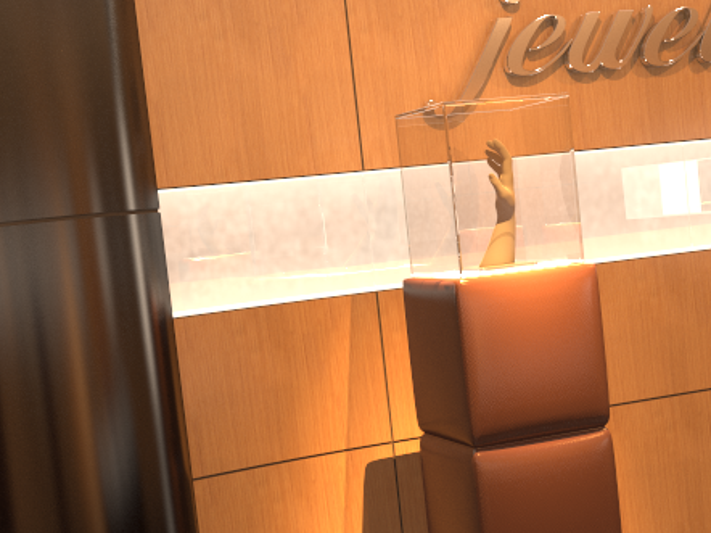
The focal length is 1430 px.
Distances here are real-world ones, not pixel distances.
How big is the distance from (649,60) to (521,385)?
5.18 ft

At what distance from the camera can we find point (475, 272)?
408cm

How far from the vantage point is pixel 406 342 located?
190 inches

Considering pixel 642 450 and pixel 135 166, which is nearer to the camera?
pixel 135 166

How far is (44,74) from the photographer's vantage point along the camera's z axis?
3.17 meters

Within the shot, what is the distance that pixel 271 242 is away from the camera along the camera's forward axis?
467 cm

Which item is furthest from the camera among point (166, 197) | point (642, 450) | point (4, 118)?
point (642, 450)

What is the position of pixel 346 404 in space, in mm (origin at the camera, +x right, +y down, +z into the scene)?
(-29, 463, 4762)

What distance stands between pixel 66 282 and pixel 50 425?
12.5 inches

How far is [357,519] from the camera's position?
4.78m

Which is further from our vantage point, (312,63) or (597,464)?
(312,63)

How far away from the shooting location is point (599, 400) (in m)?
4.16

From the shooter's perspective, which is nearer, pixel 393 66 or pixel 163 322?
pixel 163 322

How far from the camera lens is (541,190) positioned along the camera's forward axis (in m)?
4.14

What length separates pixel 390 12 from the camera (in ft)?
15.8

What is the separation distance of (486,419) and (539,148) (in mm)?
798

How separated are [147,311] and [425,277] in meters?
1.22

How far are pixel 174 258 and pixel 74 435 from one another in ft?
4.56

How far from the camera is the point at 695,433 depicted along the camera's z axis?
5189mm

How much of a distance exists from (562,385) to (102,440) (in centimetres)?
147

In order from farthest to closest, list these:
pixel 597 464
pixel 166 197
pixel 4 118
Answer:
pixel 166 197 > pixel 597 464 > pixel 4 118

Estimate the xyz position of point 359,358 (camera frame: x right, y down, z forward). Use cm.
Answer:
(1, 31, 478)

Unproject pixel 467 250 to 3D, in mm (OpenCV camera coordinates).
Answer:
(320, -45, 4065)
